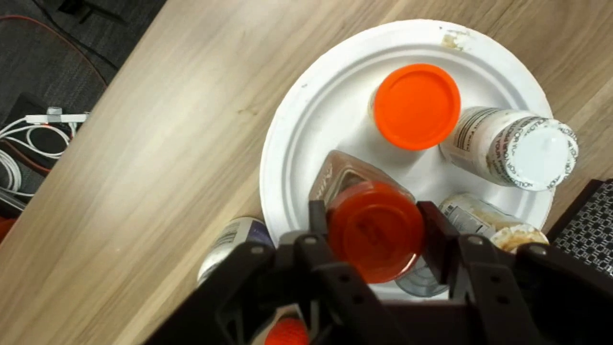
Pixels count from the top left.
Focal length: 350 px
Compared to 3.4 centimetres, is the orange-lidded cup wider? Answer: Yes
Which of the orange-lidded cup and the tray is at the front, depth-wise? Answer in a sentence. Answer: Between the orange-lidded cup and the tray, the lens is nearest to the orange-lidded cup.
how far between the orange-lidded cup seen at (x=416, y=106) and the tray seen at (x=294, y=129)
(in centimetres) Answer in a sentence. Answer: The straight-line distance between the orange-lidded cup and the tray is 8.2 centimetres.
